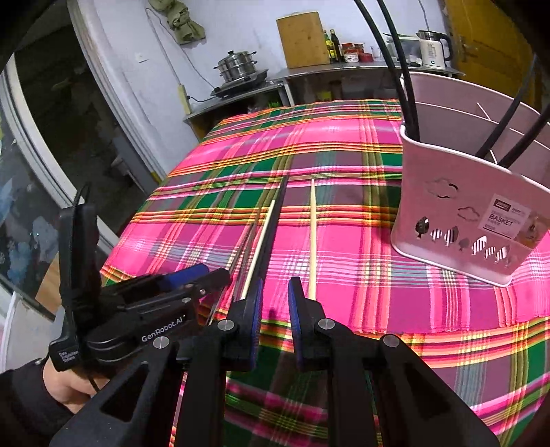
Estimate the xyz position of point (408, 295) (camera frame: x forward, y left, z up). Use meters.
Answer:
(0.140, -0.109, -0.052)

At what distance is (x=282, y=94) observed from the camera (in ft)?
3.436

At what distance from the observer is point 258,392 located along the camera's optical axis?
13.0cm

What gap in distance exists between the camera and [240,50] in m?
1.170

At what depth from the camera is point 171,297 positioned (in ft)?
0.457

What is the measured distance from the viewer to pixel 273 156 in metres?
0.342

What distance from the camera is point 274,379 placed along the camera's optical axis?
134 mm

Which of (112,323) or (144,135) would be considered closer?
(112,323)

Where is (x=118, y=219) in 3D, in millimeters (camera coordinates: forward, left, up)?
(2006, 1818, 132)

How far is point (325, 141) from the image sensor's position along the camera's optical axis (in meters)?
0.320

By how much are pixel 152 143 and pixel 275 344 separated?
1.372m

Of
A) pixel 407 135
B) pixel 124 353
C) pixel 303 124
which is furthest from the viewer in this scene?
pixel 303 124

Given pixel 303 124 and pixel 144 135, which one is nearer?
pixel 303 124

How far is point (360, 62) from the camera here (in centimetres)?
94.5

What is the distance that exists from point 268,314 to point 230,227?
0.130m

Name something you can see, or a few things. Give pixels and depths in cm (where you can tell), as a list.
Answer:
- lone wooden chopstick (312,237): 21.1 cm
- pink utensil basket (463,213)
- kettle (431,47)

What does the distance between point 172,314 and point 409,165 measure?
0.596 feet

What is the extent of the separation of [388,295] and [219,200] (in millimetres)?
257
